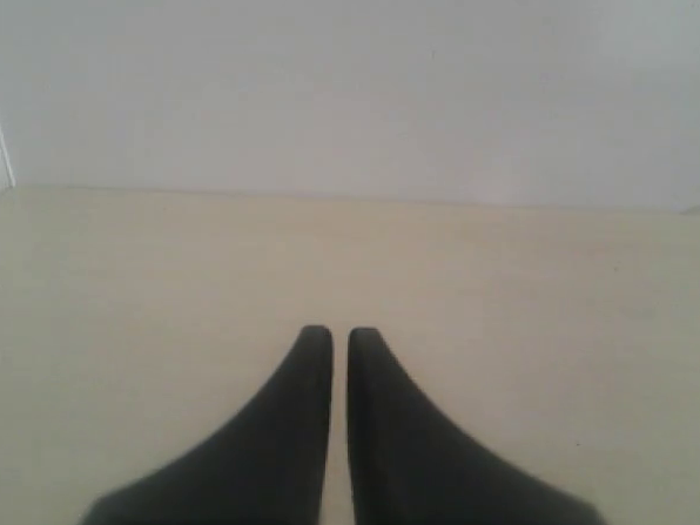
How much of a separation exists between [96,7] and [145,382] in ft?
1.292

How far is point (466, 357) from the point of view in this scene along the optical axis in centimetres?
43.6

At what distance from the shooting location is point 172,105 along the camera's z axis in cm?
62.6

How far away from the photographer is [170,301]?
1.621 feet

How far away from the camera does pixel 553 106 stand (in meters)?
0.600

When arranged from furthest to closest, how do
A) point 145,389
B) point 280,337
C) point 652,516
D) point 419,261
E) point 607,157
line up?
point 607,157, point 419,261, point 280,337, point 145,389, point 652,516

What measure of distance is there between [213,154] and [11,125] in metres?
0.229

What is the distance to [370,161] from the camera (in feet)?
2.123

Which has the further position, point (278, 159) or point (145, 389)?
point (278, 159)

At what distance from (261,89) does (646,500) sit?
0.494 meters

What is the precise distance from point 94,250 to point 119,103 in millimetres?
174

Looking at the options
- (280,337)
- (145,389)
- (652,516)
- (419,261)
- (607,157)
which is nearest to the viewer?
(652,516)

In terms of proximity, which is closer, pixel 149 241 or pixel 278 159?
pixel 149 241

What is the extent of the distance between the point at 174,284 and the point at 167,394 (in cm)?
13.8

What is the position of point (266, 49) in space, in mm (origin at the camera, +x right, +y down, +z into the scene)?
(-86, -218, 585)

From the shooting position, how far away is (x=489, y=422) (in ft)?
1.256

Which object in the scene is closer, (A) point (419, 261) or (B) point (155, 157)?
(A) point (419, 261)

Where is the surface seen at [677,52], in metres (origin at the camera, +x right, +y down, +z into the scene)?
(0.318, -0.205, 0.560)

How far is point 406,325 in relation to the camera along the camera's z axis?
46.9 cm

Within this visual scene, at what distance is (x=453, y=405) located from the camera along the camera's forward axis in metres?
0.395

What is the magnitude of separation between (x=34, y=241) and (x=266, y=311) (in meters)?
0.270

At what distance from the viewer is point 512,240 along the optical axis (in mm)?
598

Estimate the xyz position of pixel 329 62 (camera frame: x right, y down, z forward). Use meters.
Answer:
(-0.021, -0.206, 0.589)
